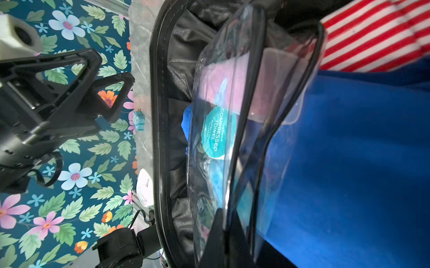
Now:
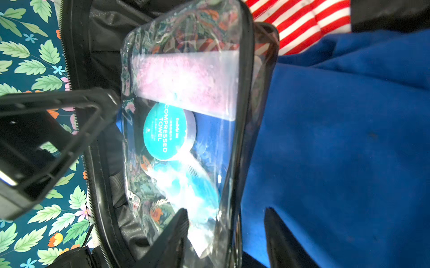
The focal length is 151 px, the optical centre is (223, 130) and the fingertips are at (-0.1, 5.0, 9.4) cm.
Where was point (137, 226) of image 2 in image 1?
[187, 220]
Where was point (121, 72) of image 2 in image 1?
[194, 79]
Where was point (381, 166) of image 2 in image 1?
out of view
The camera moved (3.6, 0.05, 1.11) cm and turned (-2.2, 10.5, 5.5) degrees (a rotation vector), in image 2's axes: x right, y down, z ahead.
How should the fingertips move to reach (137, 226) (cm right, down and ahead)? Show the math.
In image 1: (187, 220)
Lens distortion: small
With the camera's turn undone = (187, 220) rotated by (2.2, -10.5, -5.5) degrees = (166, 222)
Parallax in x = 166 - 137 = 29 px
Pixels from centre = 166 - 223 = -57 px
Depth = (focal length × move right - pixels from centre × move ahead) / parallax = (151 × 3.6 - (-57) × 1.11) / 29 = (543.6 - (-63.27)) / 29 = 606.87 / 29 = 20.9 cm
Right of the camera ≈ -12.0 cm
Down from the camera ≈ 12.6 cm
Offset = (right, down, depth) - fingertips = (-12.0, 12.6, 20.9) - (-0.1, 5.0, 9.4) = (-11.9, 7.6, 11.5) cm
Would closing now pinch that exact spot? no
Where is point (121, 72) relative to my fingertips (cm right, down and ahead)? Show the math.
In image 1: (194, 79)
Lens distortion: small
With the camera's turn undone = (194, 79) rotated by (2.2, -10.5, -5.5) degrees = (158, 74)
Parallax in x = 158 - 121 = 37 px
Pixels from centre = 158 - 223 = -65 px
Depth = (focal length × move right - pixels from centre × move ahead) / parallax = (151 × 3.6 - (-65) × 1.11) / 37 = (543.6 - (-72.15)) / 37 = 615.75 / 37 = 16.6 cm
Right of the camera ≈ -11.2 cm
Down from the camera ≈ -6.0 cm
Offset = (right, down, depth) - fingertips = (-11.2, -6.0, 16.6) - (-0.1, 5.0, 9.4) = (-11.1, -11.0, 7.2) cm
Would closing now pinch that exact spot? no
